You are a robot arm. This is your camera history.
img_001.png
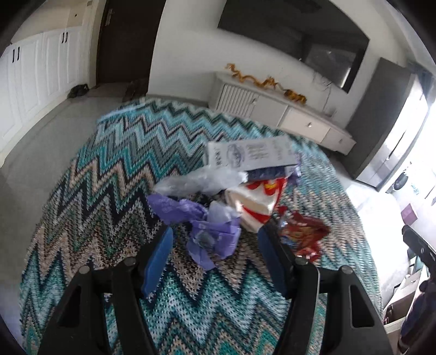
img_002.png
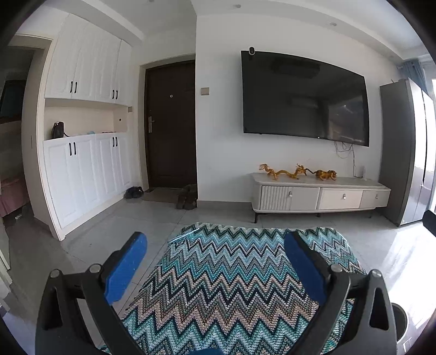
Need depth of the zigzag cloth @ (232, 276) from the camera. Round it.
The depth of the zigzag cloth @ (232, 276) is 37 centimetres.
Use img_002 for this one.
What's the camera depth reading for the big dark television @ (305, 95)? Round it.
The big dark television @ (305, 95) has a depth from the camera of 134 centimetres.
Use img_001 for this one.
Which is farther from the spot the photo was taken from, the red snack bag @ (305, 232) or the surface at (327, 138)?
Between the red snack bag @ (305, 232) and the surface at (327, 138), the greater distance from the camera belongs to the surface at (327, 138).
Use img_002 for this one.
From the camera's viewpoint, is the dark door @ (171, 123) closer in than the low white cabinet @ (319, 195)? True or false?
False.
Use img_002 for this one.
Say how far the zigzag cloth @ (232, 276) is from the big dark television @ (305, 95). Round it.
The estimated distance from the big dark television @ (305, 95) to the zigzag cloth @ (232, 276) is 171 centimetres.
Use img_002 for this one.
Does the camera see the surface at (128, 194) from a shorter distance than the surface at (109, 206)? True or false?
False.
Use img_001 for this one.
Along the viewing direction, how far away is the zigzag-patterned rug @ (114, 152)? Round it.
The distance between the lens and the zigzag-patterned rug @ (114, 152) is 22 centimetres.
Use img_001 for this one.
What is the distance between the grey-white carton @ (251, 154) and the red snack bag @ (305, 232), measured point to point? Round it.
Between the grey-white carton @ (251, 154) and the red snack bag @ (305, 232), the distance is 13 centimetres.
